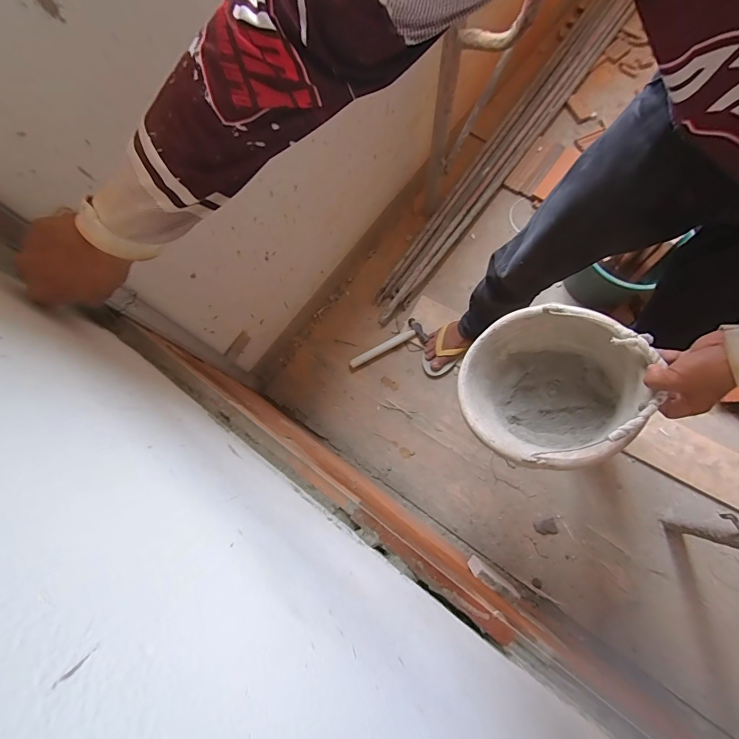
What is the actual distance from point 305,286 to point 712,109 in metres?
0.912

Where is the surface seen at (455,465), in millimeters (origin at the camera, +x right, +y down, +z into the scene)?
(253, 281, 1106)

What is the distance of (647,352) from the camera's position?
1.565 ft

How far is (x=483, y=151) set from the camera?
132.3 centimetres

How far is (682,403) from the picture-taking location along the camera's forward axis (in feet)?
1.505

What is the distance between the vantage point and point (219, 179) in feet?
1.053

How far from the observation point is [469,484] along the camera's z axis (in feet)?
3.566

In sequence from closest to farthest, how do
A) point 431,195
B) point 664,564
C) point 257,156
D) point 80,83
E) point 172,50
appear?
point 257,156 < point 80,83 < point 172,50 < point 664,564 < point 431,195

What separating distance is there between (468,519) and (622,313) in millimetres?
758

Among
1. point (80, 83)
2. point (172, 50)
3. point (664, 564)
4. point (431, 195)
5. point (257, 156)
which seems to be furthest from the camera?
point (431, 195)

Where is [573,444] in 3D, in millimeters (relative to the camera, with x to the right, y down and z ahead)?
(336, 123, 620)

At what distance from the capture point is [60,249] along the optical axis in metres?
0.356

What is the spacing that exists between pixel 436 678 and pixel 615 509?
3.465ft

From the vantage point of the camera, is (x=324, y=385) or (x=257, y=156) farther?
(x=324, y=385)

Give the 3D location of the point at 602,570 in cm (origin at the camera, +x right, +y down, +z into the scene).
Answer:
(62.6, 53.9, 101.2)

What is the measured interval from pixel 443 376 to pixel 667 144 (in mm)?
768

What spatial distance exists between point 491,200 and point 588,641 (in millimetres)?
1319

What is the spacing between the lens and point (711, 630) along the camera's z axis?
974mm

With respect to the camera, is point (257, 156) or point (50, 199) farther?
point (50, 199)

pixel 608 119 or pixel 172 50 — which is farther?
pixel 608 119

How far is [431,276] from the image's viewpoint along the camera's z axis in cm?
123.1

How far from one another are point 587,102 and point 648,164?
1.229m

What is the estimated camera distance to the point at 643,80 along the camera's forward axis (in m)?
1.402
